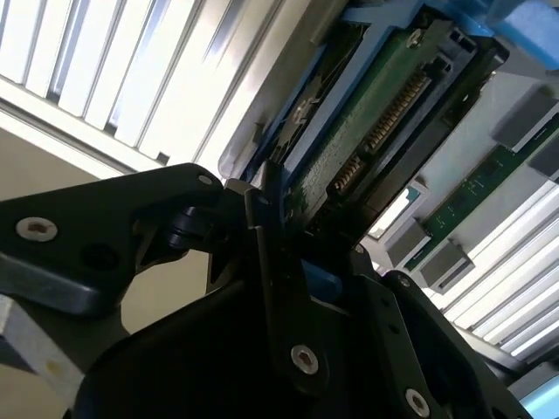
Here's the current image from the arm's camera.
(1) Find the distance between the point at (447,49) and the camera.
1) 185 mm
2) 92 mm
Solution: 2)
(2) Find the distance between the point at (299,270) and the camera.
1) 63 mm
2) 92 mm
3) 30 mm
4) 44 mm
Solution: 2)
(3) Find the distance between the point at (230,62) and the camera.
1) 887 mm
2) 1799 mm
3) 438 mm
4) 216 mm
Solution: 4)
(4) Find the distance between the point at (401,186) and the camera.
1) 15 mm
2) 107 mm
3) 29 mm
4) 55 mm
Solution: 2)
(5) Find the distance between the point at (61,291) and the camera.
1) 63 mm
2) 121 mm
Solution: 1)
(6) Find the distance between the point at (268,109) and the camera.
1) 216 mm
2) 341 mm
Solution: 1)
